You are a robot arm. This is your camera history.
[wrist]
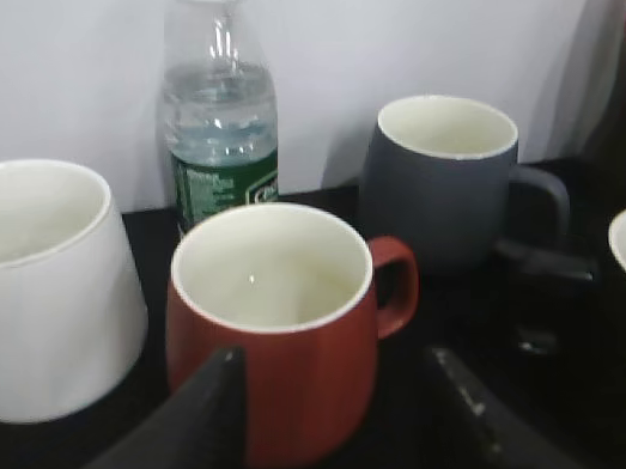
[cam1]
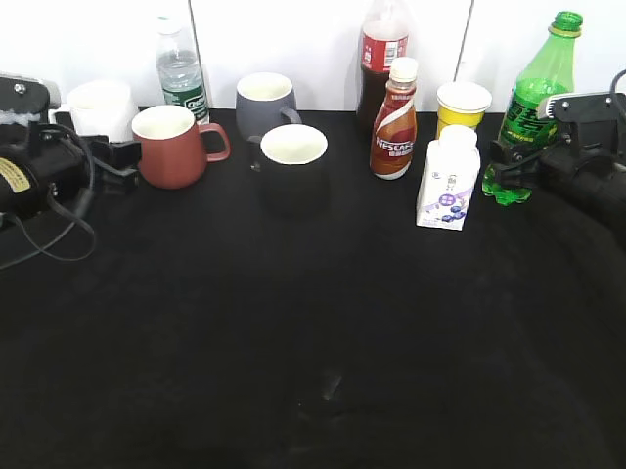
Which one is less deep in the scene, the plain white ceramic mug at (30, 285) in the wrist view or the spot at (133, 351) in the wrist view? The plain white ceramic mug at (30, 285) in the wrist view
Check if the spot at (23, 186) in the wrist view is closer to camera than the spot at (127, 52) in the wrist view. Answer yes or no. Yes
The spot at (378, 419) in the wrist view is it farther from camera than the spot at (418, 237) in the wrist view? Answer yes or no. No
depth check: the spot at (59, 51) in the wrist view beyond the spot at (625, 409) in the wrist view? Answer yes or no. Yes
